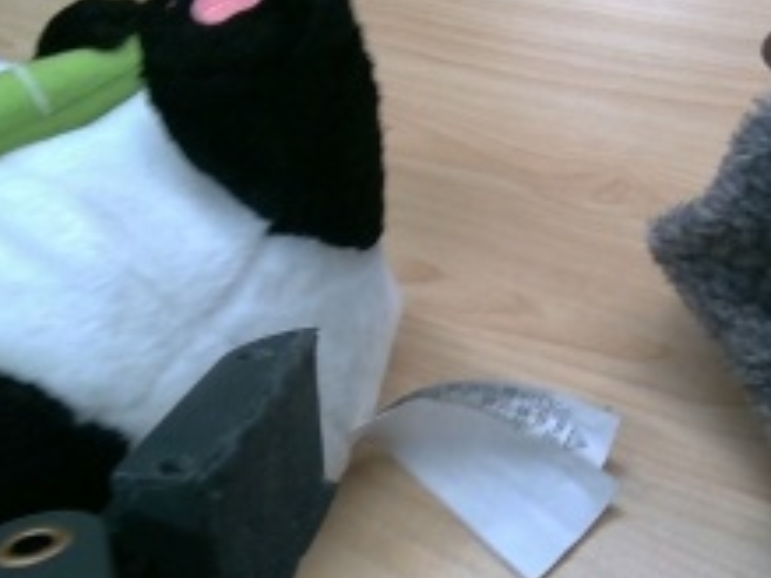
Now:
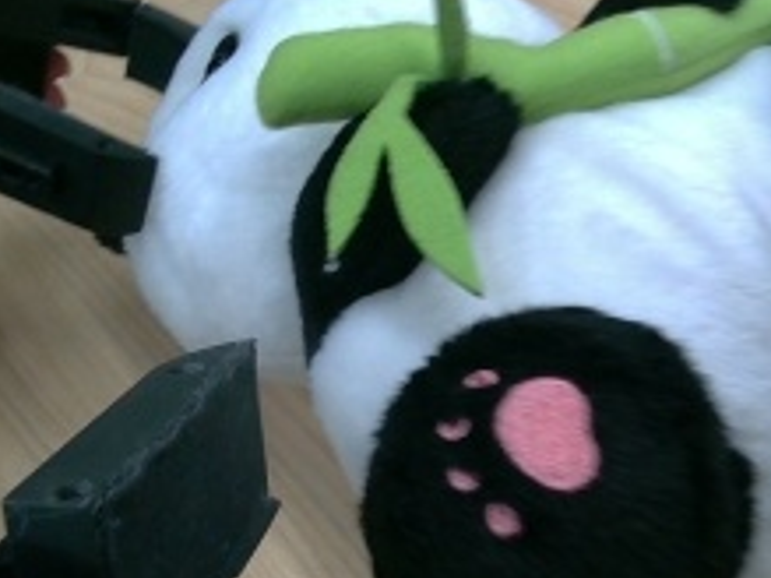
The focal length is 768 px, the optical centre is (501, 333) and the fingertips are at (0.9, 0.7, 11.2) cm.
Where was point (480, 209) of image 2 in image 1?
out of view
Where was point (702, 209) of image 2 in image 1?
[37, 228]
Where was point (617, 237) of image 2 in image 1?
out of view
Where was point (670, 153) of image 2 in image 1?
[19, 185]
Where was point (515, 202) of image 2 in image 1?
out of view
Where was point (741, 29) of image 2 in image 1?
[126, 61]
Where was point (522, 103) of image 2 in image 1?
out of view
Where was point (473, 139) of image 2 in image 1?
out of view
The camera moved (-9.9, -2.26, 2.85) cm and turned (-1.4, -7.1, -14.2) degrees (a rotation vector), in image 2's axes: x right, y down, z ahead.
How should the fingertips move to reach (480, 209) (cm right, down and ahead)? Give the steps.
Match in image 1: out of view, so can't triangulate
Depth ≈ 14.1 cm
Right of the camera = (x - centre x) × depth / focal length = (480 - 501) × 14.1 / 768 = -0.4 cm
Down from the camera = (y - centre y) × depth / focal length = (209 - 333) × 14.1 / 768 = -2.3 cm
From the fingertips = (right, down, depth) - fingertips = (-0.4, -2.3, 14.1) - (0.9, 0.7, 11.2) = (-1.3, -3.0, 2.9) cm
Is that point where the fingertips would close? no
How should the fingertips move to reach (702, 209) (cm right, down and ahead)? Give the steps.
Match in image 1: (37, 228)
Lens distortion: small
Without the rotation = (37, 228) rotated by (1.4, 7.1, 14.2) degrees = (195, 123)
Disparity in x = 195 - 702 = -507 px
Pixels from centre = 195 - 501 = -306 px
Depth = (focal length × move right - pixels from centre × move ahead) / disparity = (768 × (-9.9) - (-306) × 2.85) / (-507) = (-7603.2 - (-872.1)) / (-507) = -6731.1 / (-507) = 13.3 cm
Right of the camera = (x - centre x) × depth / focal length = (702 - 501) × 13.3 / 768 = 3.5 cm
Down from the camera = (y - centre y) × depth / focal length = (209 - 333) × 13.3 / 768 = -2.1 cm
From the fingertips = (right, down, depth) - fingertips = (3.5, -2.1, 13.3) - (0.9, 0.7, 11.2) = (2.6, -2.8, 2.1) cm
Is that point where the fingertips would close? no
